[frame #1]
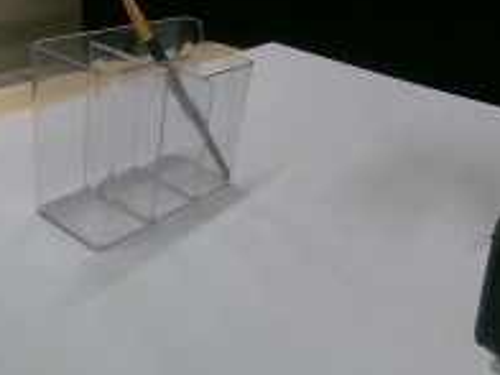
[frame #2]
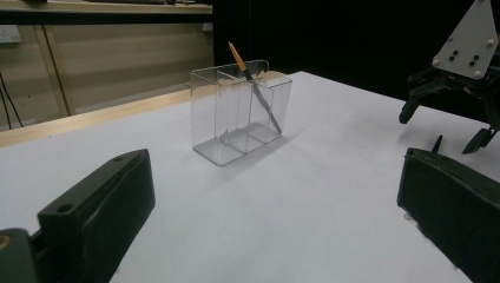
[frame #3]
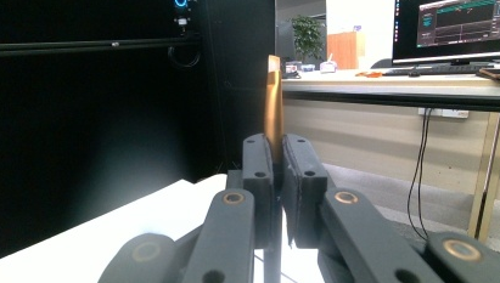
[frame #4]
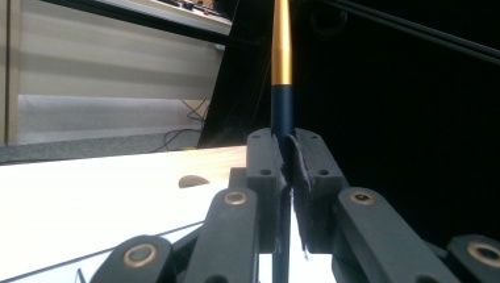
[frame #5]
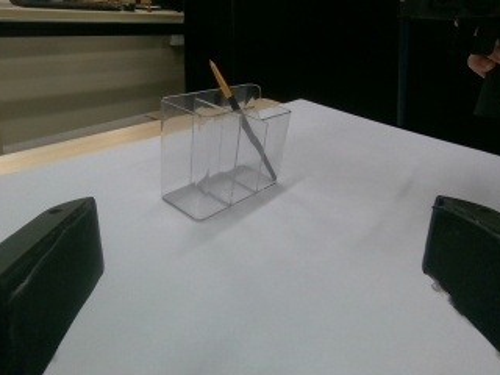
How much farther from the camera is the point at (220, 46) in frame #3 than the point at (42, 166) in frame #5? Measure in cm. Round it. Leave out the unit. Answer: 101
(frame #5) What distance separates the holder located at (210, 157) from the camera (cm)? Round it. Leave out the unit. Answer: 28
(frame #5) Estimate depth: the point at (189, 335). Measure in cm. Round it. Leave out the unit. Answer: 21
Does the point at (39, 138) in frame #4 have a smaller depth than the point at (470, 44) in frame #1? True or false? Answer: False.
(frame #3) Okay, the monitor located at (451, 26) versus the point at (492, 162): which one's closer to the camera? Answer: point at (492, 162)
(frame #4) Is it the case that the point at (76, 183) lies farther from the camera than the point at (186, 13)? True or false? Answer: False.
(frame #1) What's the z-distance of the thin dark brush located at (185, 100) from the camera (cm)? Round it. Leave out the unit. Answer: 30
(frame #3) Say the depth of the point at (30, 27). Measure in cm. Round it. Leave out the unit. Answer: 96
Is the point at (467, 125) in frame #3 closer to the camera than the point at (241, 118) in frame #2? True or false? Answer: False.
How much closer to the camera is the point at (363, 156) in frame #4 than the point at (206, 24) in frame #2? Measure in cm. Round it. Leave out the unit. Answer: 72
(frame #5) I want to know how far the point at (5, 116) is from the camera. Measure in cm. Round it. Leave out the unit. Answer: 128
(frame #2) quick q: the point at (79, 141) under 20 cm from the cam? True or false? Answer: False.
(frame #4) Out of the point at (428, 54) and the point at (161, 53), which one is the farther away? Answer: point at (161, 53)
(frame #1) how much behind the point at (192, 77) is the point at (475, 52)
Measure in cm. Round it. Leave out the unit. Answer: 91
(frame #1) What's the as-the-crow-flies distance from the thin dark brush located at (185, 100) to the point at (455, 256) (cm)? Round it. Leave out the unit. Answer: 19
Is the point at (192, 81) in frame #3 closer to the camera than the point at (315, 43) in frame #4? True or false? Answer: False.
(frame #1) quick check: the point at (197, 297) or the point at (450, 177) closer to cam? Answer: point at (197, 297)
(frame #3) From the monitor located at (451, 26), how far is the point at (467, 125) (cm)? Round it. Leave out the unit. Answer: 56
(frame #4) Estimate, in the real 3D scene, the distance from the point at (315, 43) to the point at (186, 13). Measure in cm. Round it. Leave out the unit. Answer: 66
